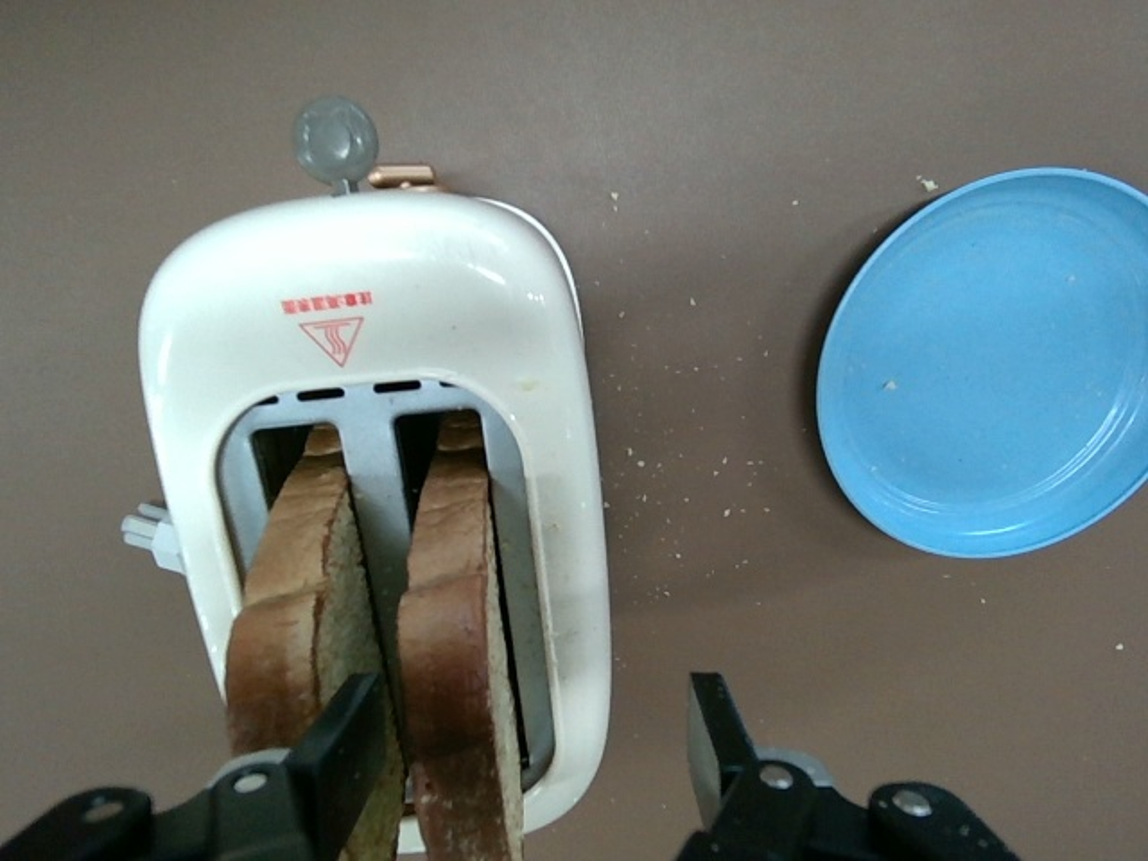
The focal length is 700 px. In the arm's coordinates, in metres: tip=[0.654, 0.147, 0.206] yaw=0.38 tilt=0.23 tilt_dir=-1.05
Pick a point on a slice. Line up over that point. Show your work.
Slice: pixel (305, 626)
Going straight down, the gripper lands at: (540, 591)
Offset right in the picture ≈ -0.051 m
Offset up in the picture ≈ 0.023 m, ignoring height (the point only appears below the landing spot because of the viewpoint)
Picture right, in the arm's axes = (cos(yaw), sin(yaw)) = (cos(0.38), sin(0.38)) = (0.929, 0.371)
Picture up, in the arm's axes = (-sin(yaw), cos(yaw)) = (-0.371, 0.929)
Move = offset right · picture right + offset up · picture up = -0.051 · (0.929, 0.371) + 0.023 · (-0.371, 0.929) = (-0.056, 0.002) m
New position = tip + move = (0.654, 0.147) + (-0.056, 0.002) = (0.598, 0.149) m
Length of the move = √((-0.056)² + 0.002²) = 0.056 m
Already lined up (within 0.02 m)? 0.056 ≥ 0.02, so no
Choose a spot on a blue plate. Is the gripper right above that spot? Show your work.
Blue plate: pixel (982, 377)
Going straight down, the gripper lands at: (540, 591)
Offset right in the picture ≈ 0.231 m
Offset up in the picture ≈ 0.023 m
Picture right, in the arm's axes = (cos(yaw), sin(yaw)) = (cos(0.38), sin(0.38)) = (0.929, 0.371)
Picture up, in the arm's axes = (-sin(yaw), cos(yaw)) = (-0.371, 0.929)
Move = offset right · picture right + offset up · picture up = 0.231 · (0.929, 0.371) + 0.023 · (-0.371, 0.929) = (0.206, 0.107) m
New position = tip + move = (0.654, 0.147) + (0.206, 0.107) = (0.860, 0.254) m
Length of the move = √(0.206² + 0.107²) = 0.232 m
Lined up (within 0.02 m)? 0.232 ≥ 0.02, so no
